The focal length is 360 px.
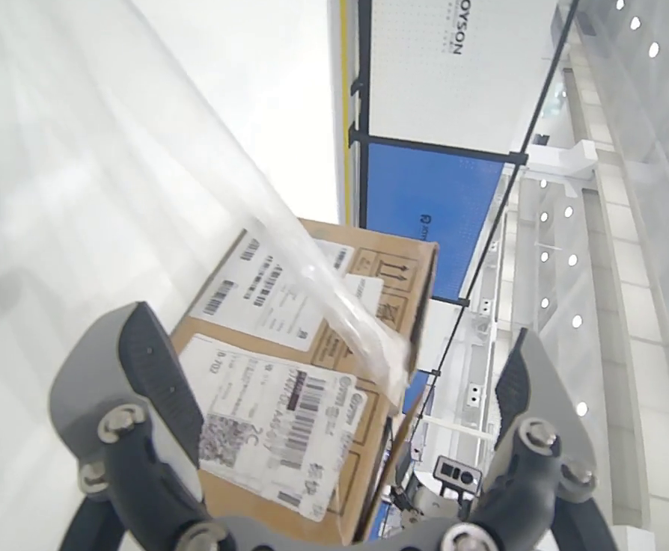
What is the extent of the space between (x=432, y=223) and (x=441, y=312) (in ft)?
3.402

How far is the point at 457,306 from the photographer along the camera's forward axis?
132.63 inches

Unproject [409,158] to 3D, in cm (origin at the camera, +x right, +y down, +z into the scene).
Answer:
(51.8, -80.4, 253.9)

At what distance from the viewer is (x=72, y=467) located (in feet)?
0.610

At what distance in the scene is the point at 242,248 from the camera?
29.8 centimetres

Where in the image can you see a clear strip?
(311, 268)

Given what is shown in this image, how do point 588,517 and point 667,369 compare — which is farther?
point 667,369

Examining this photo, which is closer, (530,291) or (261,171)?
(261,171)

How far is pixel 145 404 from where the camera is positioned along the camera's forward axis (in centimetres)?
7.6

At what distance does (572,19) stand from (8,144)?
7.868 ft

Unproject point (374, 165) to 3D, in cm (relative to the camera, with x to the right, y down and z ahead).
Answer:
(29.2, -79.4, 268.0)

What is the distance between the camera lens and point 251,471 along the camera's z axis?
17.9cm

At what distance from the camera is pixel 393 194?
9.124 feet

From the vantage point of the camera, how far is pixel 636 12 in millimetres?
5985

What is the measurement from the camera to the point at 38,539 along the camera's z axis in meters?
0.173

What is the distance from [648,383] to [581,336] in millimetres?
1389

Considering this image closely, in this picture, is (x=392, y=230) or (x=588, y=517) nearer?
(x=588, y=517)

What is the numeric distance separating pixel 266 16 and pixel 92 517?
0.329m
